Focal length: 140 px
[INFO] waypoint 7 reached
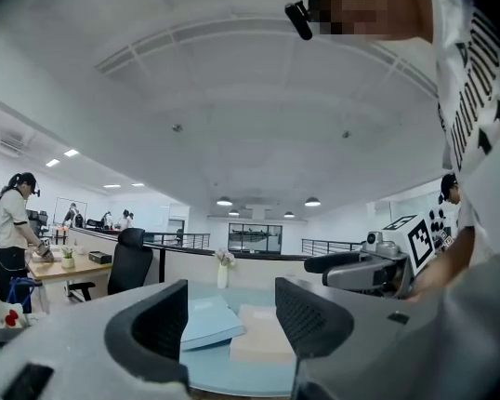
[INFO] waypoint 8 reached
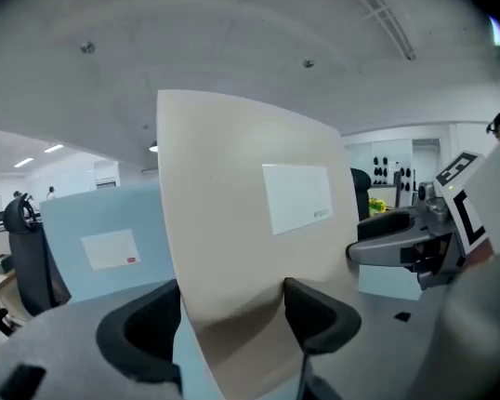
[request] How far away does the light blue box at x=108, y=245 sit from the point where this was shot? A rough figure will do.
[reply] Roughly 13 cm from the viewpoint.
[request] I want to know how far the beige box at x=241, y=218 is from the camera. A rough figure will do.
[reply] The depth is 8 cm.
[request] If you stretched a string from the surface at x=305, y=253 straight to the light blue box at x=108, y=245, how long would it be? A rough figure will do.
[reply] 25 cm or so.
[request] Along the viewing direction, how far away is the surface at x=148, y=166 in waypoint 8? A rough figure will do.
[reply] Estimated at 538 cm.
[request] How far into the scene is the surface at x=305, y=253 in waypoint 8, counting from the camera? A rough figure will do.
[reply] The camera is 10 cm from the surface at x=305, y=253 in waypoint 8.
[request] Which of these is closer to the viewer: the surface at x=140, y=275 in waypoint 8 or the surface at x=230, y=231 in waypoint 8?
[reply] Closer: the surface at x=230, y=231 in waypoint 8
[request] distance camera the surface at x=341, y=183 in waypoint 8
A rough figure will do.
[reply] About 14 cm.
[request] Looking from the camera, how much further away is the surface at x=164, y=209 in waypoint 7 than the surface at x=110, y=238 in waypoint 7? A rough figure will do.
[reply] Estimated 428 cm.
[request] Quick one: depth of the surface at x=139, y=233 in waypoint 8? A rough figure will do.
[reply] Approximately 16 cm.
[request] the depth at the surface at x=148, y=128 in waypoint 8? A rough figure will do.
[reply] I'd estimate 349 cm.
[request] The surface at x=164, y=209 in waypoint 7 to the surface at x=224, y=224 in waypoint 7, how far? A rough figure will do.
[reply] Roughly 350 cm in a straight line.
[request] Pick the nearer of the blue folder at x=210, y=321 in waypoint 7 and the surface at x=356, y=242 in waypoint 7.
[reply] The blue folder at x=210, y=321 in waypoint 7, by the look of it.
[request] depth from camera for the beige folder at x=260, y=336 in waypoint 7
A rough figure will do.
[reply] Roughly 37 cm from the viewpoint.
